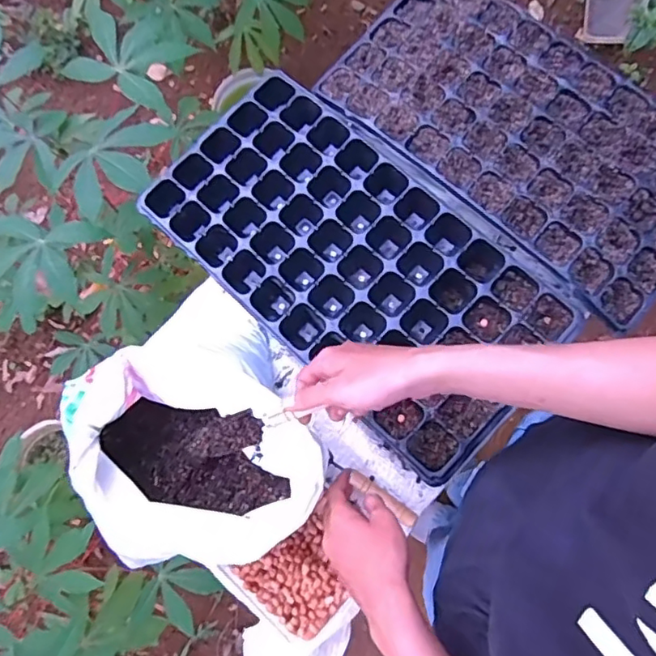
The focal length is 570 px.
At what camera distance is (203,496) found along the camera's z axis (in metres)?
0.600

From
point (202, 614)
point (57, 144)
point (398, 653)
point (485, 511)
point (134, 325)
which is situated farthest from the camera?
point (202, 614)

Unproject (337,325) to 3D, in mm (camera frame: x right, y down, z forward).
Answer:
(11, -2, 687)

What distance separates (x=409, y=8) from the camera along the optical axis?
800 millimetres

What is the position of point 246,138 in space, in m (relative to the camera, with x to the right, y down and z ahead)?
(-0.109, -0.255, 0.765)

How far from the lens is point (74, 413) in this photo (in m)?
0.606

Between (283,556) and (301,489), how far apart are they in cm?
14.0

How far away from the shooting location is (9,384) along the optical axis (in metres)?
1.435

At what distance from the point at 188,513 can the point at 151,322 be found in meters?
0.600

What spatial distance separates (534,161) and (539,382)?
1.339 feet

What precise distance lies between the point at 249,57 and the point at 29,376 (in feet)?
3.089

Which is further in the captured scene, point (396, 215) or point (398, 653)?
point (396, 215)

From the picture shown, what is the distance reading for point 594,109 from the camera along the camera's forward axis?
73.8cm

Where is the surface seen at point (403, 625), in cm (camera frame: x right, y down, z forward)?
(5.9, 23.2, 44.4)

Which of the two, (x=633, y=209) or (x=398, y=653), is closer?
(x=398, y=653)

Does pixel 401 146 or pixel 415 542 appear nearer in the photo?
pixel 401 146

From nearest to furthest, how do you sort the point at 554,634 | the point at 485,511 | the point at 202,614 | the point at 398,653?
the point at 554,634 → the point at 398,653 → the point at 485,511 → the point at 202,614

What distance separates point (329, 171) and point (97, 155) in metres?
0.355

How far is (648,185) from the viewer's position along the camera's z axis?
0.709 m

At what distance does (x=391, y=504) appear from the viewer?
66.1 cm

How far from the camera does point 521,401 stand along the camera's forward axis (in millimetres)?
443

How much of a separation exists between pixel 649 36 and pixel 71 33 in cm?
140.9

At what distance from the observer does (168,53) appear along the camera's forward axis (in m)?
0.978
